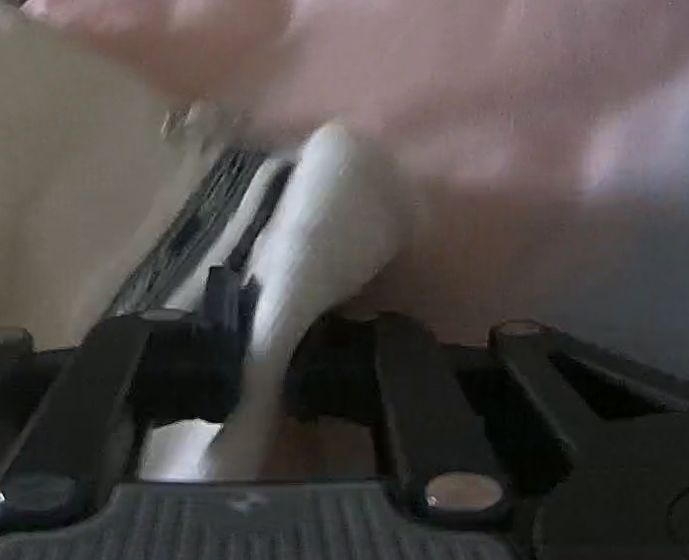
For point 548,437 versus point 505,317, closer to the camera is point 548,437.
Point 610,189 is at a depth of 14.0 centimeters.
Of the two, point 671,275 and point 507,56, the farther is point 507,56.
